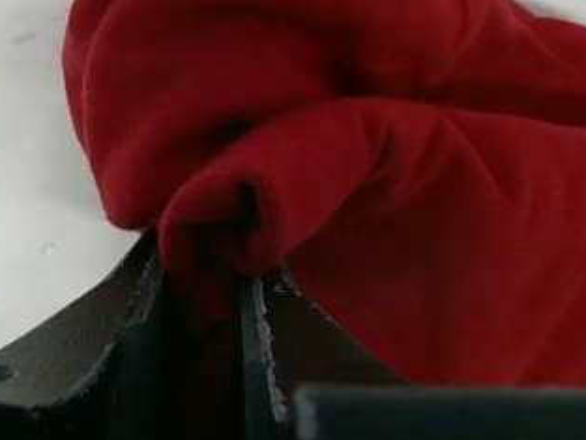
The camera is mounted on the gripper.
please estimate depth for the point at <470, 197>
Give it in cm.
16.8
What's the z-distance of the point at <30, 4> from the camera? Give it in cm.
18.1
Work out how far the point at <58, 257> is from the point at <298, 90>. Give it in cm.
11.3
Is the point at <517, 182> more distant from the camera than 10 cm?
yes
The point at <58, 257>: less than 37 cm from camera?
yes
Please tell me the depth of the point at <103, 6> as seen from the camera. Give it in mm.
134
